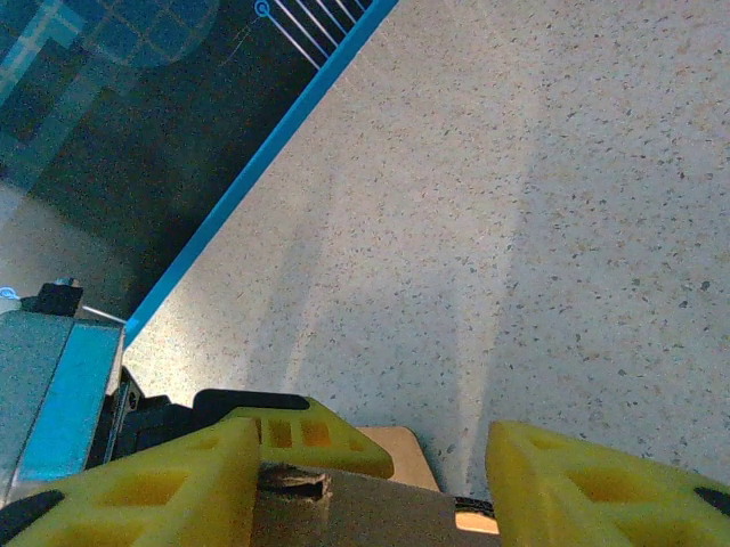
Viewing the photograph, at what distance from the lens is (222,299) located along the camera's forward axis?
452 mm

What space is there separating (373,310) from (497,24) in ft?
0.858

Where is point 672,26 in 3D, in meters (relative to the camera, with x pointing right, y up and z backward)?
(0.181, 0.149, -0.262)

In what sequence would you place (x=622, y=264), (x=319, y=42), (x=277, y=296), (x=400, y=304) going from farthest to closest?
(x=319, y=42)
(x=277, y=296)
(x=400, y=304)
(x=622, y=264)

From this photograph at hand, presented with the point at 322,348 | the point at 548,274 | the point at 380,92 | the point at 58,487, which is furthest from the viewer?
the point at 380,92

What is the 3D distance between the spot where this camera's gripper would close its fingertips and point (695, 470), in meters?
0.152

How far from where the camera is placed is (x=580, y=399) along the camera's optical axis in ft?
0.675

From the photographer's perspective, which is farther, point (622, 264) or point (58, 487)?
point (622, 264)

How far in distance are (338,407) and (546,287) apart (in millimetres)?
151

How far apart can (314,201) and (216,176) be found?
0.221 meters

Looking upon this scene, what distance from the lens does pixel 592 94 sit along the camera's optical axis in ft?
0.909

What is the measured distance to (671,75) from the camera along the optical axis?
0.249 meters

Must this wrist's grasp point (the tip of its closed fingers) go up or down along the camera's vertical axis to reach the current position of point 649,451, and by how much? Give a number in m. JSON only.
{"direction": "down", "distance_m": 0.037}

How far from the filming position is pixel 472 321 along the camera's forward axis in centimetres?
25.9

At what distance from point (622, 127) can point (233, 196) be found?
438 mm

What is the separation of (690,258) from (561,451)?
177 millimetres

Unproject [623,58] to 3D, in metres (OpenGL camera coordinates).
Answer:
(0.159, 0.136, -0.274)

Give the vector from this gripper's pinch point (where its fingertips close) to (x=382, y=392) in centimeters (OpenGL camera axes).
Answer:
(0.9, -3.7, -18.4)

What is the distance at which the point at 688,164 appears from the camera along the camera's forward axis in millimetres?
222

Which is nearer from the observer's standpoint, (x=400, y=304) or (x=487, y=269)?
(x=487, y=269)

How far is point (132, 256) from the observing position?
0.581 meters

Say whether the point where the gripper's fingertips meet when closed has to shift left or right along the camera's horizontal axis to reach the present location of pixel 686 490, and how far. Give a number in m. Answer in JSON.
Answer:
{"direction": "right", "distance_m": 0.043}

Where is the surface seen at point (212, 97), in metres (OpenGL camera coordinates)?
(-0.185, 0.217, -0.533)

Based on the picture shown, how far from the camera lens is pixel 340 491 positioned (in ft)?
0.331

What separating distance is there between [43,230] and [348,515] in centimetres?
57.0

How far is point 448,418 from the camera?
0.242 m

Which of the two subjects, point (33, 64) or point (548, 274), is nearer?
point (548, 274)
